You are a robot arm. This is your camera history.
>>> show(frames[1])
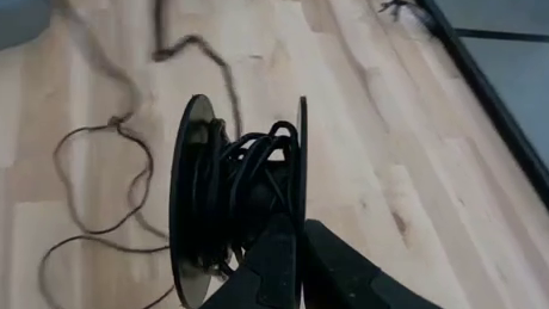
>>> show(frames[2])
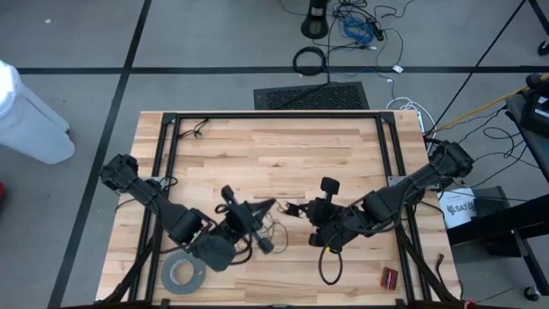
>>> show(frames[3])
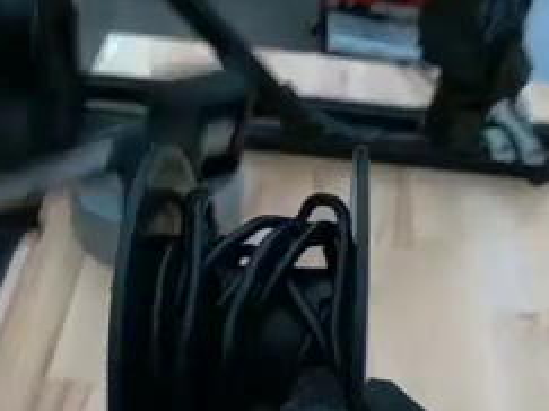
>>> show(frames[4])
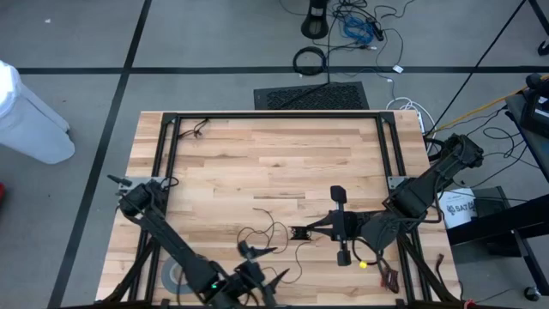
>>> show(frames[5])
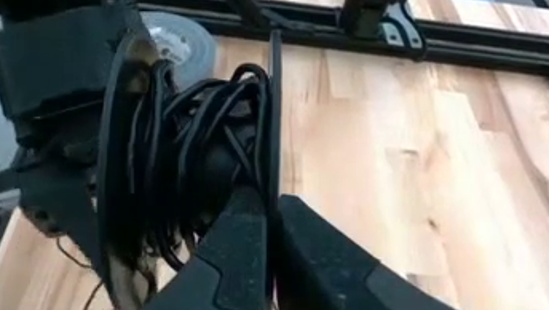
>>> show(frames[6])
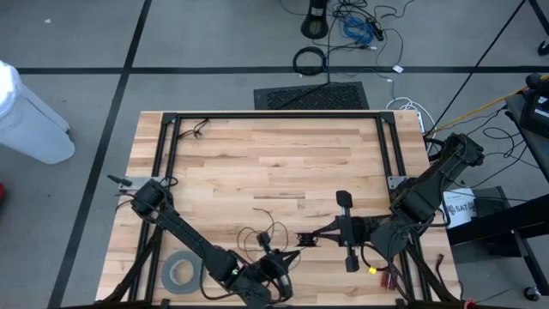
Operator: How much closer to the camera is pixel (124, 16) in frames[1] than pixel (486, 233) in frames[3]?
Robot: 16.6 centimetres
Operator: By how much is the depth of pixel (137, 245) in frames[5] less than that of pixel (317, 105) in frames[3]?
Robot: 59.4 centimetres
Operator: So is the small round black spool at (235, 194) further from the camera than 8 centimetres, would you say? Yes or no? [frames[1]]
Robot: yes
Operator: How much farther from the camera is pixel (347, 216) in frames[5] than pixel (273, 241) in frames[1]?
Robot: 43.3 centimetres
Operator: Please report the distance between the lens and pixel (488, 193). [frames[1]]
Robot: roughly 47.0 centimetres
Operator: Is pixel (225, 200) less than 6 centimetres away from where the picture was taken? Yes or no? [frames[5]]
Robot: no
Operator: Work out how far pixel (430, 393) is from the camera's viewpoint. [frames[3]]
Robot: roughly 49.1 centimetres
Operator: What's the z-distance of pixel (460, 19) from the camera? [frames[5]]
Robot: roughly 80.1 centimetres
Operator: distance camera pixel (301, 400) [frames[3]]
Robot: roughly 9.2 centimetres
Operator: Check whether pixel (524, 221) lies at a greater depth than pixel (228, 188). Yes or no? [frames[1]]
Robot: yes
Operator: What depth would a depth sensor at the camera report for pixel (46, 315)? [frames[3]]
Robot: roughly 51.2 centimetres
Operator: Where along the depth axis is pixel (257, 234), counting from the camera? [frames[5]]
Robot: roughly 8.4 centimetres
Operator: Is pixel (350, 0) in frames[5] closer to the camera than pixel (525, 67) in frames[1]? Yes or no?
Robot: yes
